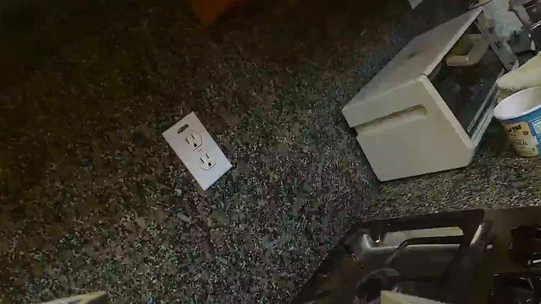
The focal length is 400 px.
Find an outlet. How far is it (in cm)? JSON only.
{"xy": [190, 142], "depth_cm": 63.9}
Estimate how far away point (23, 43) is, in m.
0.520
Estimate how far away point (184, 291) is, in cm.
60.2
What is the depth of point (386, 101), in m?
0.718
